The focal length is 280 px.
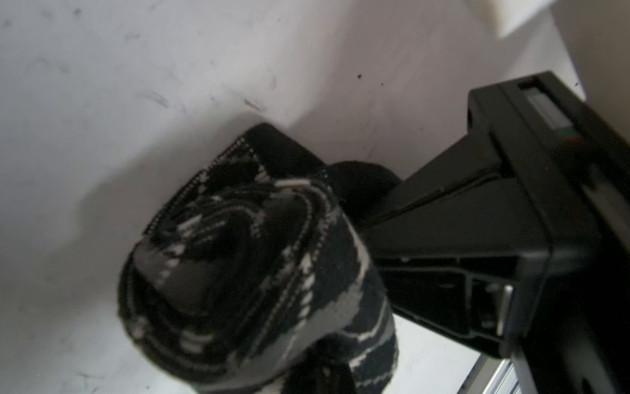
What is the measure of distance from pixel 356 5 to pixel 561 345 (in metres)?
0.124

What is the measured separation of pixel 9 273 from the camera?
0.085 meters

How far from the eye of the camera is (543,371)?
0.261 ft

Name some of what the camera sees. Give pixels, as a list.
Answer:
- black-grey-white argyle sock [246,287]

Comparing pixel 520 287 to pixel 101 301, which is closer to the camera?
pixel 520 287

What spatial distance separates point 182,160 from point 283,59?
4.8 centimetres

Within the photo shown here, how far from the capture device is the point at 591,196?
0.066 metres

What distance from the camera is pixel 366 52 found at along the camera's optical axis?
0.375 feet

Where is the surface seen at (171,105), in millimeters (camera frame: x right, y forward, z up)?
(-45, 90, 26)

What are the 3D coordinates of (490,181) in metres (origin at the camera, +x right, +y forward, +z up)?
(0.051, 0.080, 0.004)

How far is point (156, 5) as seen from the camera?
0.273 ft

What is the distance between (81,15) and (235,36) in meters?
0.040

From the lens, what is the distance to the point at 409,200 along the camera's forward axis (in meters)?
0.089

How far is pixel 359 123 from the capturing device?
120 mm

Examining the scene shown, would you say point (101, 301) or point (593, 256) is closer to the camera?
point (593, 256)

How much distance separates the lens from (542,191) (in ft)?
0.220

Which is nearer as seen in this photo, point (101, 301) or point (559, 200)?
point (559, 200)

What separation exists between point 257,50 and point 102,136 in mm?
53
